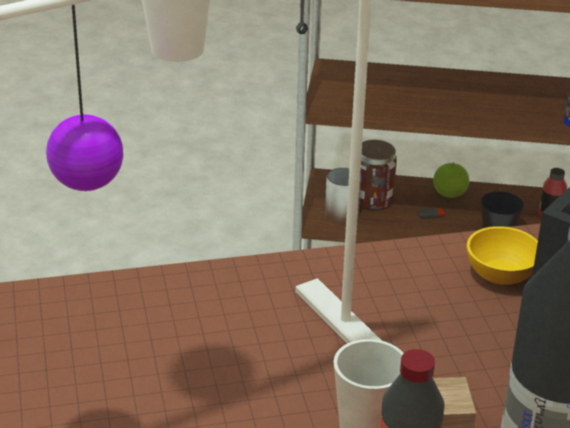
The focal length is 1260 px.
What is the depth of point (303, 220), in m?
2.62
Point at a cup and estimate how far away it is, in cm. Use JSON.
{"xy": [365, 371], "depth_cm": 124.7}
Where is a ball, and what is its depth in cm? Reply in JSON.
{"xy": [85, 153], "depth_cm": 106.1}
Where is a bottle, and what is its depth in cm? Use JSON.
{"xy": [413, 394], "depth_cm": 110.4}
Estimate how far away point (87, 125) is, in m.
1.07
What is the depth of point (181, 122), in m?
3.51
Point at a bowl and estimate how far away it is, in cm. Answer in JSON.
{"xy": [502, 254], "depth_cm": 150.2}
